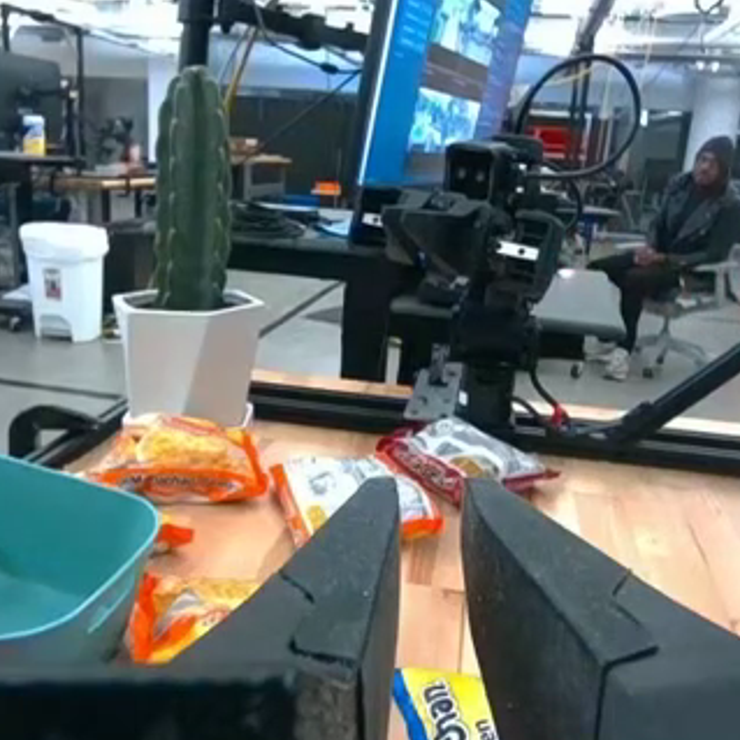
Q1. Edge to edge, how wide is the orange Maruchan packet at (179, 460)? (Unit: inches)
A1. 2.9 inches

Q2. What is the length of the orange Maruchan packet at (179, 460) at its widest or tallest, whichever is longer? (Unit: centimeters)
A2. 12.7 centimeters

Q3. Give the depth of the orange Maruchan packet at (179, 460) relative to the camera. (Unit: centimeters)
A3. 60.0 centimeters

